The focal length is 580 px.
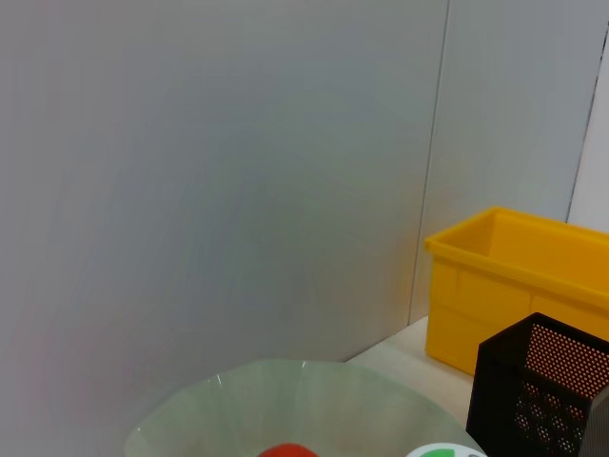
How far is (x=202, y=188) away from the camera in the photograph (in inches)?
14.32

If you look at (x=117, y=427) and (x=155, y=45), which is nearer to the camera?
(x=155, y=45)

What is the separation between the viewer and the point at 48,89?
280 mm

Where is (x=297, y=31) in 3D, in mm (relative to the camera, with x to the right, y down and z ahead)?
(-1, -131, 383)

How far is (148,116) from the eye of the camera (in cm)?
32.3

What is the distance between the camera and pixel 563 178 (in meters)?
0.813

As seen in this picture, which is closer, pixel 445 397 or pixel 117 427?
pixel 117 427

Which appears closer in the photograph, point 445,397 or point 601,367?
point 601,367

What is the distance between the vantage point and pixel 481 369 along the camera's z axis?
1.204 ft

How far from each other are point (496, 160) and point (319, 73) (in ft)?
1.027

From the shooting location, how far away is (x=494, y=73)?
0.586 metres

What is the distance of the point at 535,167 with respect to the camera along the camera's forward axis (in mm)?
728

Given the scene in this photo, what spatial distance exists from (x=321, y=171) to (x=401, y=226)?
0.135m

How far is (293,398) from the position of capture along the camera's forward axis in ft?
1.390

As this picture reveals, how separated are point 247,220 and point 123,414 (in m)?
0.148

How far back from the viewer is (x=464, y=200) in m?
0.617

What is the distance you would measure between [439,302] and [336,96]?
21.0 cm

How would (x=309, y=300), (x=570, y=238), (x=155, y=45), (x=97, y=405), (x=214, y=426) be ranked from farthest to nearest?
(x=570, y=238), (x=309, y=300), (x=214, y=426), (x=97, y=405), (x=155, y=45)

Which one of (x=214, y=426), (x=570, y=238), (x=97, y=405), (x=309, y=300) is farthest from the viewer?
(x=570, y=238)

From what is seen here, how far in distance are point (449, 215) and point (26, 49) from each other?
0.442m

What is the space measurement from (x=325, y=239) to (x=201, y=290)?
123 mm

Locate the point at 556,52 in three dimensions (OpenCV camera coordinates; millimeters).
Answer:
(298, -206, 676)

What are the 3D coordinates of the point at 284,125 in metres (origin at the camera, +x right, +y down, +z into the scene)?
(-0.009, -0.073, 0.399)
